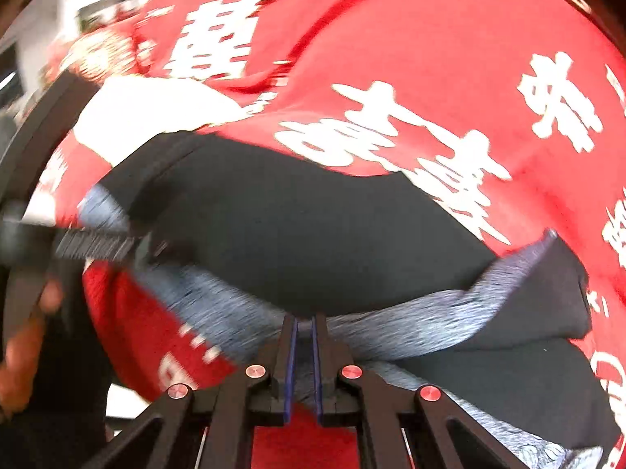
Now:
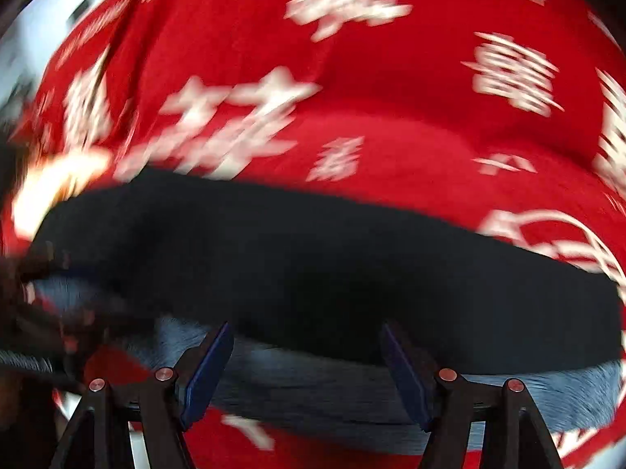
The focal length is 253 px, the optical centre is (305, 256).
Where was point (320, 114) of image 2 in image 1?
[497, 199]
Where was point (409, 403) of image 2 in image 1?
on the gripper
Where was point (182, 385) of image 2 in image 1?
on the gripper
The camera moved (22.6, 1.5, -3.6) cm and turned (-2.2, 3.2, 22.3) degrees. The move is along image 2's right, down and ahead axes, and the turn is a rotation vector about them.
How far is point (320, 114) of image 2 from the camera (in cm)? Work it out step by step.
In image 1: (497, 199)
Lens distortion: too large to triangulate
Estimated depth ≈ 38.7 cm
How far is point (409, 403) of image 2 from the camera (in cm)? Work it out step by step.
In image 1: it moves with the camera, so can't triangulate
Estimated depth ≈ 7.5 cm
